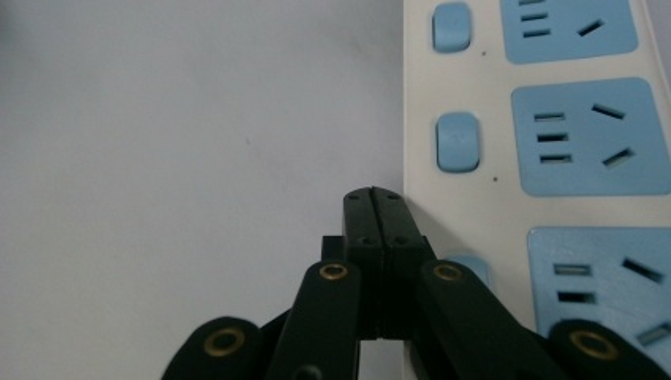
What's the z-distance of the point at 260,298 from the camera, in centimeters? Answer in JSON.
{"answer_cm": 12.9}
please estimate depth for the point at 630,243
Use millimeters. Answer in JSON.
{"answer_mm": 81}
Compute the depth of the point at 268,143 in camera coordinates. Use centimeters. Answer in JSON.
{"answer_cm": 15.1}
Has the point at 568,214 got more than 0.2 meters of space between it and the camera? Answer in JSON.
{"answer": false}
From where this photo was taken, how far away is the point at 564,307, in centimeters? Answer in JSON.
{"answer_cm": 8.0}
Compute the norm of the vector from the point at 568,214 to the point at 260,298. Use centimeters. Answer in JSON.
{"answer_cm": 10.3}
